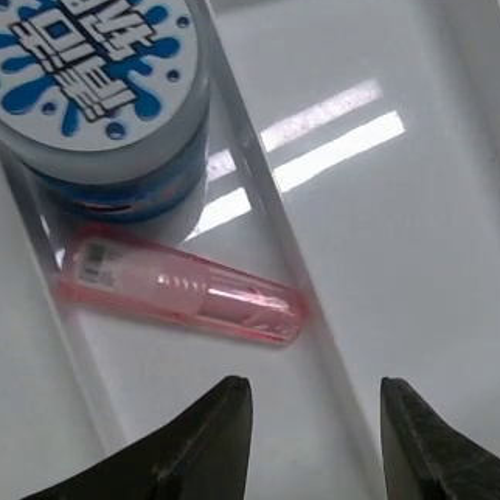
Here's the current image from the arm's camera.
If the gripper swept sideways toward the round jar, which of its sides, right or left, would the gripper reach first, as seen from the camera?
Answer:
right
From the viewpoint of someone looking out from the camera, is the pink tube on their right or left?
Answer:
left
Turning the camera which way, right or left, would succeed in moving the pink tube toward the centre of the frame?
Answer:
left
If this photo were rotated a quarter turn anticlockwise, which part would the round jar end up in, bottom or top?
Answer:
bottom
